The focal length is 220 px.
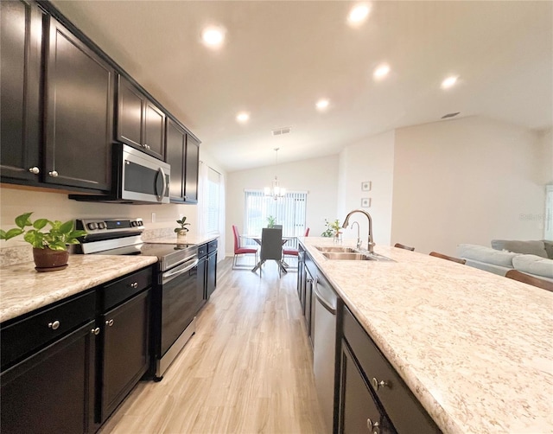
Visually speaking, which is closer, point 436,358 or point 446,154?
point 436,358

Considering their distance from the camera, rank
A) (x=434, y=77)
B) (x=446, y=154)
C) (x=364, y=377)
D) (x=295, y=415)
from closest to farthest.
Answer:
1. (x=364, y=377)
2. (x=295, y=415)
3. (x=434, y=77)
4. (x=446, y=154)

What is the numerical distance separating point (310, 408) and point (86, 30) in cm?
282

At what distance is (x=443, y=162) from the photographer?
4.81 meters

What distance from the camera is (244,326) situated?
8.07ft

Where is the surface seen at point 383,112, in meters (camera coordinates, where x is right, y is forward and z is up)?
(1.84, 3.84, 1.80)

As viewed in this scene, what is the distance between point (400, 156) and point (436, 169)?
84cm

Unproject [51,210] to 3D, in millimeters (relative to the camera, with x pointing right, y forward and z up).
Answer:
(-1466, 1450, 42)

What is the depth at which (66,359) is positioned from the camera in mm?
937

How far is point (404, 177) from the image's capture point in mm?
4809

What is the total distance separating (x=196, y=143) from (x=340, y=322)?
2915mm

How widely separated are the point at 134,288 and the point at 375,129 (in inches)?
199

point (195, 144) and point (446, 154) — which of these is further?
point (446, 154)

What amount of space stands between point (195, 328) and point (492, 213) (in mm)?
6161

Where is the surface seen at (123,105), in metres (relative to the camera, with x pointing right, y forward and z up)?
(-1.09, 1.58, 0.80)

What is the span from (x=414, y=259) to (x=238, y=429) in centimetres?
162

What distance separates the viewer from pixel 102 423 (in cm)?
114

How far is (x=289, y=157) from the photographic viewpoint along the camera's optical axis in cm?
620

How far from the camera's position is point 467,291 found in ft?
3.31

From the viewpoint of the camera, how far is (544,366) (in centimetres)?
51

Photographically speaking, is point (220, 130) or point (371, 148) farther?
point (371, 148)

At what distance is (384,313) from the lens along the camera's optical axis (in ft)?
2.48

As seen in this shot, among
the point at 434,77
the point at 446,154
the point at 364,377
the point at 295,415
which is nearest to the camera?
the point at 364,377
